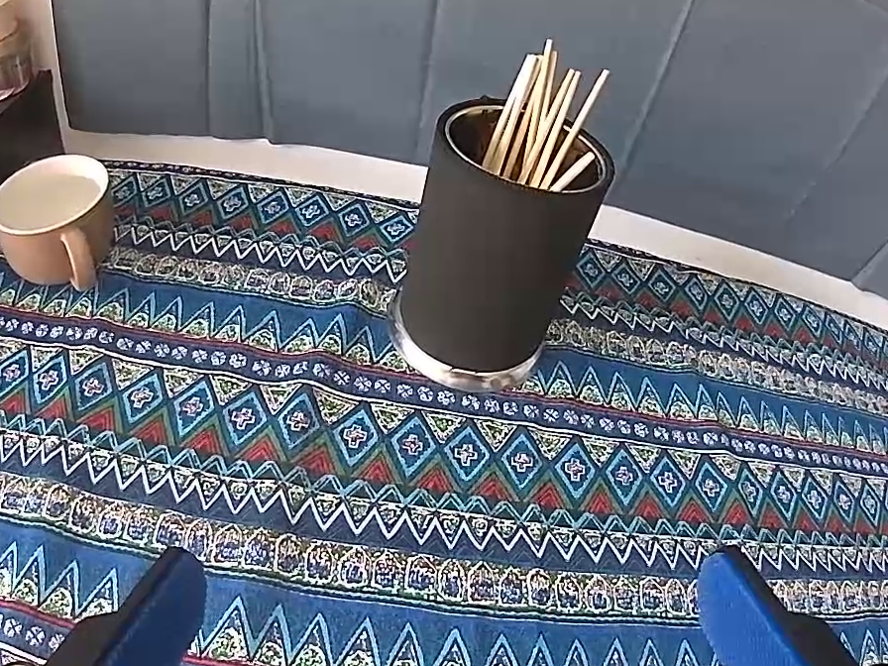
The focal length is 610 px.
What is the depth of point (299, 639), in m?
0.298
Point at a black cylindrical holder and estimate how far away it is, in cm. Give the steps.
Pixel: (492, 256)
Opposite edges: (416, 224), (569, 276)
Apparent size = √((569 - 416)² + (276 - 224)²) = 162 px
True size ≈ 9.9 cm
Distance = focal length × true size / apparent size = 610 × 9.9 / 162 = 37.3 cm
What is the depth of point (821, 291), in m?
0.619
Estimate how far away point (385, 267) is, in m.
0.477
